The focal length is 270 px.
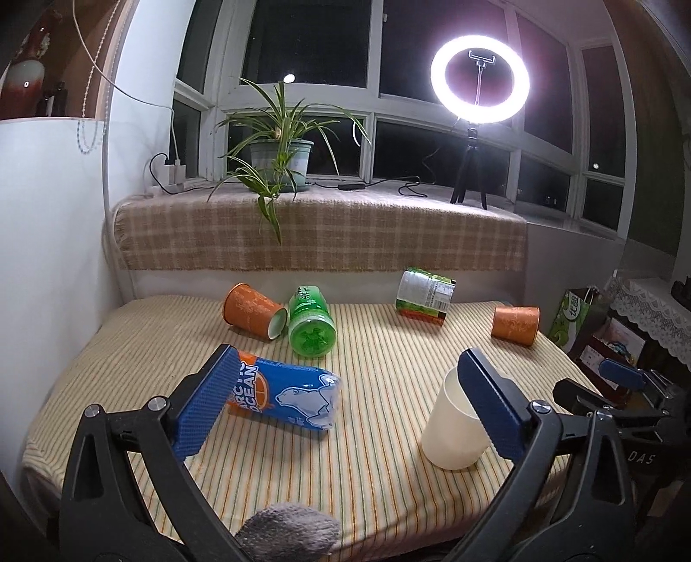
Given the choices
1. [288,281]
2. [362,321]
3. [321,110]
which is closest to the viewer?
[362,321]

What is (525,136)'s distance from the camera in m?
1.161

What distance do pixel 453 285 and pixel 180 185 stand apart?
702 millimetres

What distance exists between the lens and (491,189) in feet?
4.295

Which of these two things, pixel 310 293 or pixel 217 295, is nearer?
pixel 310 293

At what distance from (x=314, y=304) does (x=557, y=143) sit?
1931 millimetres

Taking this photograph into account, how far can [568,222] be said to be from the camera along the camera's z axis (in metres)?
1.444

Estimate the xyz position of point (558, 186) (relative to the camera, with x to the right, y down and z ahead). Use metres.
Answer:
(1.498, -0.621, 1.357)

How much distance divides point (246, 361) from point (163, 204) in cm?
36.1

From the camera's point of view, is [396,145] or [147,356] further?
[396,145]

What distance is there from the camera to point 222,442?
211 mm

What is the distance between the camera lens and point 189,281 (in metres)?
0.466

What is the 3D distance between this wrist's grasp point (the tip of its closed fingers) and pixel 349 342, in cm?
27.7

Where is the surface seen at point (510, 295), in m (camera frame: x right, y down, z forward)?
(0.430, 0.057, 0.599)

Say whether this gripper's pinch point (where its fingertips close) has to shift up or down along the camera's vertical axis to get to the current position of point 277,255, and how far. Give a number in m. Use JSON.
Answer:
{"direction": "up", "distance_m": 0.068}

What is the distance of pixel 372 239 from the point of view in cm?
48.5

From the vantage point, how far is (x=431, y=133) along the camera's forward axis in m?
1.144

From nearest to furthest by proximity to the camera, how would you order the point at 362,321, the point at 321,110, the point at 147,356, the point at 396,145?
1. the point at 147,356
2. the point at 362,321
3. the point at 321,110
4. the point at 396,145

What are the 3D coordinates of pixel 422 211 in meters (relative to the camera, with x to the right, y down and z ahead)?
(0.144, -0.118, 0.478)

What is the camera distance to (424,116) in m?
1.077

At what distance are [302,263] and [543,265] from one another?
2.059 ft

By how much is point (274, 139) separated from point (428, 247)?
15.10 inches

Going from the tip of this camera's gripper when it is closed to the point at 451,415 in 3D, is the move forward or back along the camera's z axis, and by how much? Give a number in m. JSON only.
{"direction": "forward", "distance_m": 0.047}

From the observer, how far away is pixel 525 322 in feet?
1.216

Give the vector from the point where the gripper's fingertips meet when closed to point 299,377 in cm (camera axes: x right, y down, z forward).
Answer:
(-4.4, 6.3, 10.7)

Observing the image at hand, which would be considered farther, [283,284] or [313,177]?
[313,177]

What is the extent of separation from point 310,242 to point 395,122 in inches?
37.40
